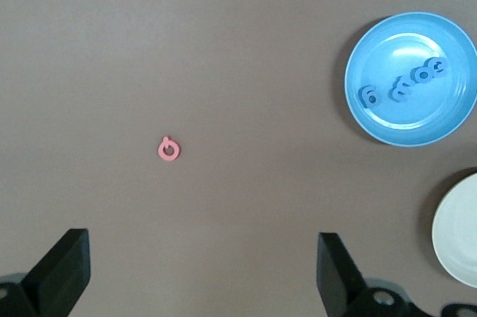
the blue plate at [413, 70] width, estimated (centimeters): 19.9
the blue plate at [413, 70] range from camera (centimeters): 58.3
